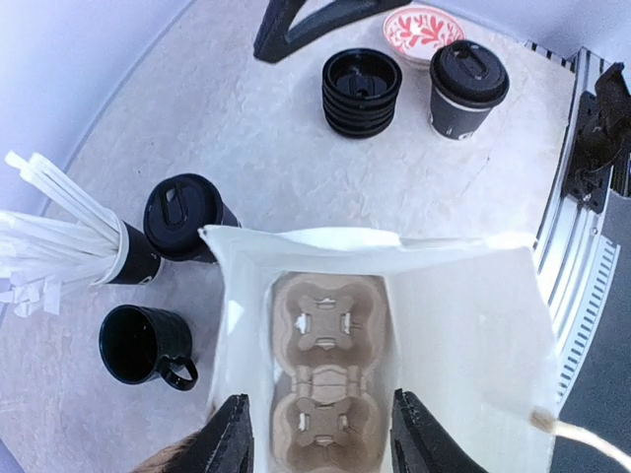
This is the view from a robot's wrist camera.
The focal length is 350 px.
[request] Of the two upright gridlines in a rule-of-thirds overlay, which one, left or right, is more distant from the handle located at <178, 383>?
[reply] right
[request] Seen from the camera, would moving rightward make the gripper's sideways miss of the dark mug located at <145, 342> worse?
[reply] yes
